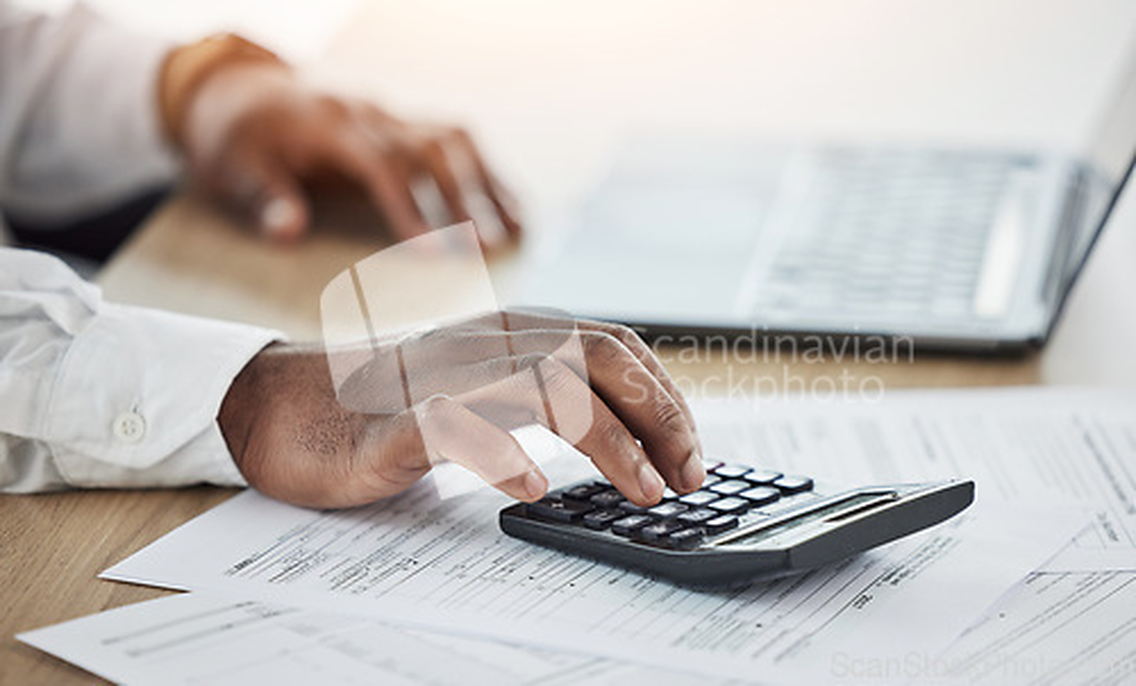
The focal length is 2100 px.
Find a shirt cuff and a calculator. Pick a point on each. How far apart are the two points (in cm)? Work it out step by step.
Shirt cuff: at (148, 398), depth ≈ 67.4 cm
Calculator: at (732, 525), depth ≈ 59.7 cm
Offset in the image plane ≈ 18.5 cm
Depth offset = 67.4 - 59.7 = 7.7 cm
Distance = √(offset in the image plane² + depth offset²) = √(18.5² + 7.7²) = 20.0 cm
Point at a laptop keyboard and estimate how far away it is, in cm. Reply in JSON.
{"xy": [889, 235], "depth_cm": 89.2}
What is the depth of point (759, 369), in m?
0.785
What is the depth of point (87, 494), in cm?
66.9
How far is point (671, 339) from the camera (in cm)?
81.0
